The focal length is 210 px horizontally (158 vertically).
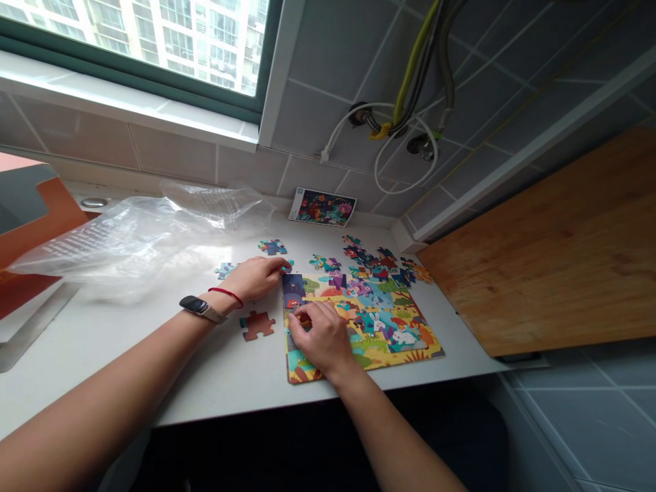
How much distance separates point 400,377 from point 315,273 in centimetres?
28.2

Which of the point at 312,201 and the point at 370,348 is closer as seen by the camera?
the point at 370,348

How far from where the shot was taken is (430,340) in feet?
1.469

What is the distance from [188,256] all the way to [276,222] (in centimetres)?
23.9

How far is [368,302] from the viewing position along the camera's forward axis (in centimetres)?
47.0

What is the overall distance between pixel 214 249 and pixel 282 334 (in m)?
0.263

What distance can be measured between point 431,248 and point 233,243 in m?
0.558

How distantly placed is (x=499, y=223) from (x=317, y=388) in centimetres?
57.1

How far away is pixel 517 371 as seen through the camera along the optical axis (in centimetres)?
49.3

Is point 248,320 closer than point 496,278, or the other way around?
point 248,320

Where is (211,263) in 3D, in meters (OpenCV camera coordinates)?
(-0.233, 0.044, 0.417)

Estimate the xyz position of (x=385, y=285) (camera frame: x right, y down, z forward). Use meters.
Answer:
(0.139, 0.126, 0.528)

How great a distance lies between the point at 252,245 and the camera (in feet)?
1.585

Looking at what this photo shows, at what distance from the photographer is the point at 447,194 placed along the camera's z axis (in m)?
0.592

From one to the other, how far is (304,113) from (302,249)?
0.373m

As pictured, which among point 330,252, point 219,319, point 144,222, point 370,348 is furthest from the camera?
point 330,252

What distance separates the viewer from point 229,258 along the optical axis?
438 mm

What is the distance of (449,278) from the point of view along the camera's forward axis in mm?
584

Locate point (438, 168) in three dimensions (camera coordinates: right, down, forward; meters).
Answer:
(0.294, -0.274, 0.562)

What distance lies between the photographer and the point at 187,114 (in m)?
0.414

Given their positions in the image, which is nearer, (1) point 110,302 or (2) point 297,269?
(1) point 110,302

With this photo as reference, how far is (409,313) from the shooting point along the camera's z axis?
488mm

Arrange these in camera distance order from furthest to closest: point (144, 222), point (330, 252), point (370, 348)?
point (330, 252)
point (370, 348)
point (144, 222)
